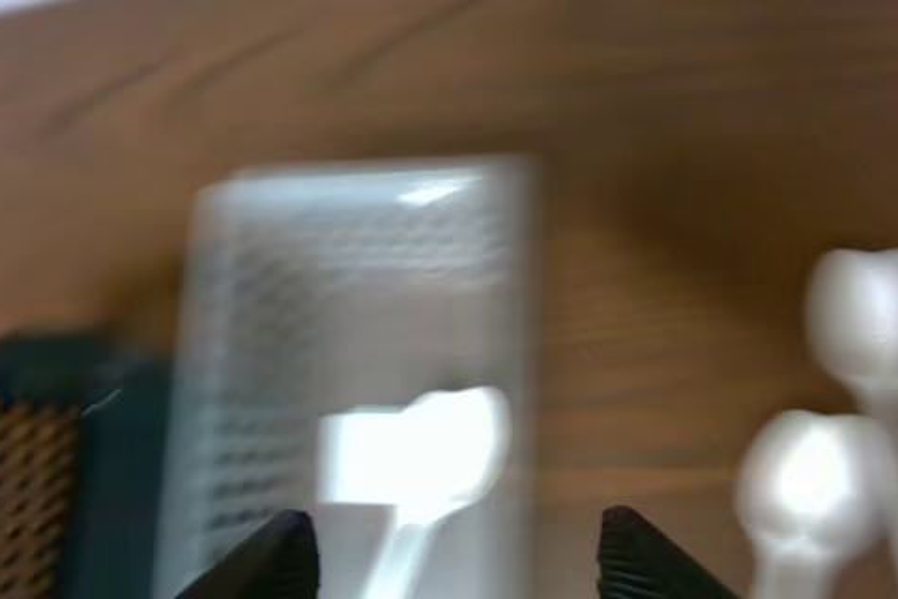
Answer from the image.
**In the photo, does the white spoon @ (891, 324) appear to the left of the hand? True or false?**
False

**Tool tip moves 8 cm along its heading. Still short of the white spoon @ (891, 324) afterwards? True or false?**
True

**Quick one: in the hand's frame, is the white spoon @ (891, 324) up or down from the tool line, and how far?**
Down by 4.0 cm

